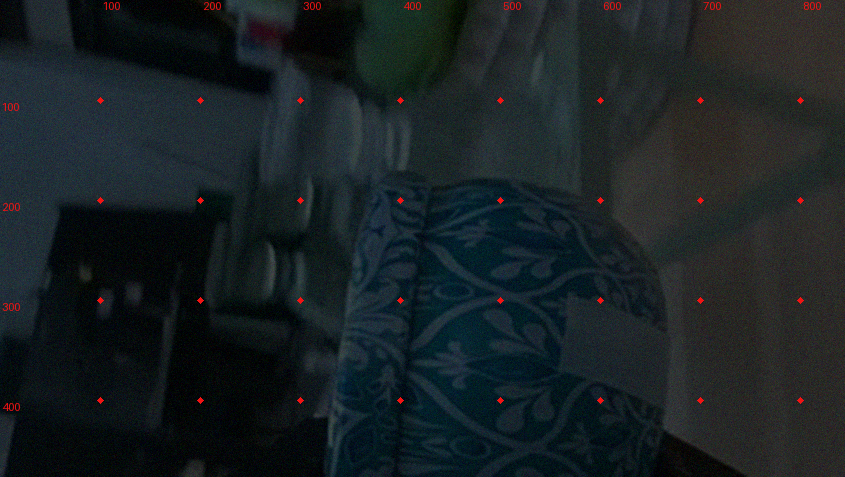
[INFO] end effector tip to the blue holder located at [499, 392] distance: 3.0 centimeters
